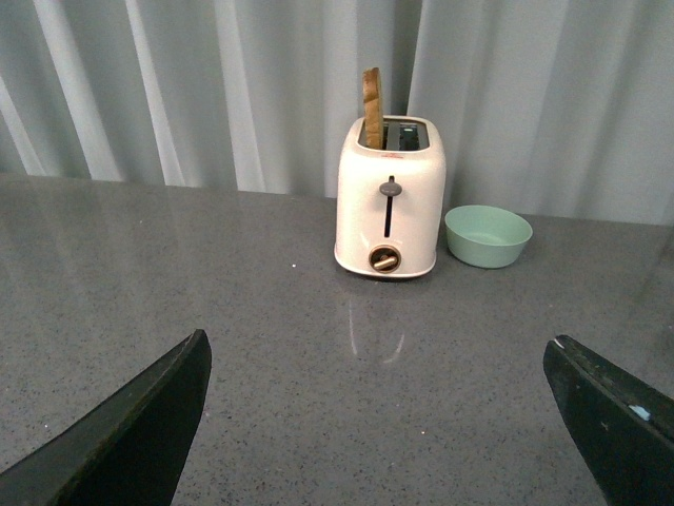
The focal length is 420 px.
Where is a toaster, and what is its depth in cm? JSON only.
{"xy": [390, 187], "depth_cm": 45.2}
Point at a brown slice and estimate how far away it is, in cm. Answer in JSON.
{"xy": [373, 100], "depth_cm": 50.3}
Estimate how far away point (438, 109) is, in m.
0.662
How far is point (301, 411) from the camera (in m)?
0.374
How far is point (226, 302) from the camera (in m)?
0.512
